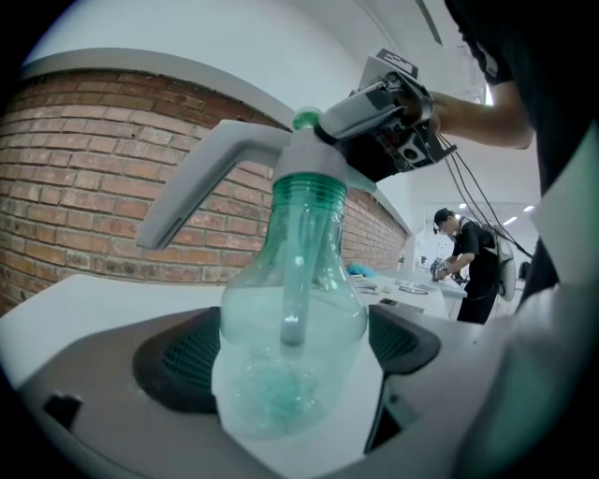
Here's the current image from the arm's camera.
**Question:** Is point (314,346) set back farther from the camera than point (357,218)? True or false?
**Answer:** False.

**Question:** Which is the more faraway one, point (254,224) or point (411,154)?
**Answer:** Point (254,224).

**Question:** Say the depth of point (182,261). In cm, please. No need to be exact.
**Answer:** 36 cm.

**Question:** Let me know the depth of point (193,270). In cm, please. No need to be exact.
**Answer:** 38 cm.

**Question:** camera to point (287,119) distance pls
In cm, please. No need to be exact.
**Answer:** 47 cm.

